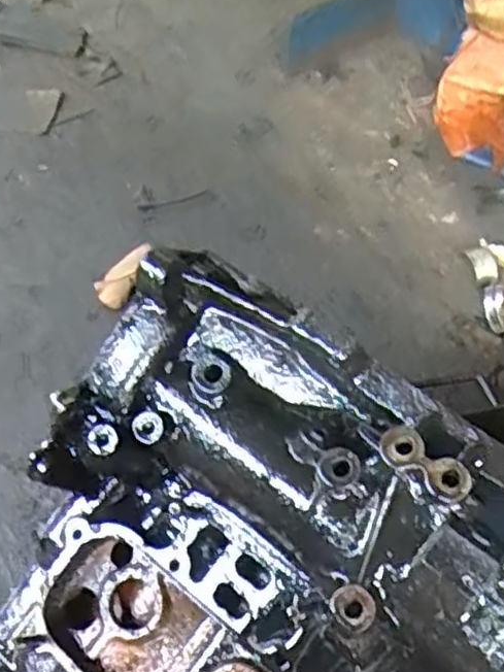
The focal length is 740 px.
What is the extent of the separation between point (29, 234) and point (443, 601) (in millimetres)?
903

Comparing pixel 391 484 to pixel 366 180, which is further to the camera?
pixel 366 180

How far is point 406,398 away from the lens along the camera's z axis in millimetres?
435

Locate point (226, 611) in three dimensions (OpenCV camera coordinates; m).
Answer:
(-0.017, 0.180, 0.469)

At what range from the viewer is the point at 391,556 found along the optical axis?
392mm

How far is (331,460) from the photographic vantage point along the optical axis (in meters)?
0.41

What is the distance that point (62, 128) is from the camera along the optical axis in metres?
1.18

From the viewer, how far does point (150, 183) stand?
1.12 meters

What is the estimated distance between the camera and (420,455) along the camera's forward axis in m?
0.39

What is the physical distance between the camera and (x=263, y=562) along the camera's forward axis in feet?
1.54

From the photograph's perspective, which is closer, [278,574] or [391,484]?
[391,484]

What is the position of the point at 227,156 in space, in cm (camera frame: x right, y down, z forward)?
(-3.9, -27.9, 117.1)

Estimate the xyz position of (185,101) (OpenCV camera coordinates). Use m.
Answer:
(-0.109, -0.378, 1.224)

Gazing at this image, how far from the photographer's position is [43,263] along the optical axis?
108.7 cm

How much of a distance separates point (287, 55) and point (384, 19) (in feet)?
0.62

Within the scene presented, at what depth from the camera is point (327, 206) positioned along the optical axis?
1.12 metres

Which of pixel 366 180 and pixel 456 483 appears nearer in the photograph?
pixel 456 483

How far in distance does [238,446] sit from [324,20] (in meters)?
1.06

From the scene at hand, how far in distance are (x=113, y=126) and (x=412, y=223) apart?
0.50 metres

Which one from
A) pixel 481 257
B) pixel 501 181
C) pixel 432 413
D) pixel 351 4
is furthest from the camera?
pixel 351 4

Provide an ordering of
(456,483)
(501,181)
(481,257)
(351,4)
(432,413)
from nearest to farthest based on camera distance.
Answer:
1. (456,483)
2. (432,413)
3. (481,257)
4. (501,181)
5. (351,4)

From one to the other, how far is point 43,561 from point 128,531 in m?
0.07

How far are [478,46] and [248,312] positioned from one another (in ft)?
3.13
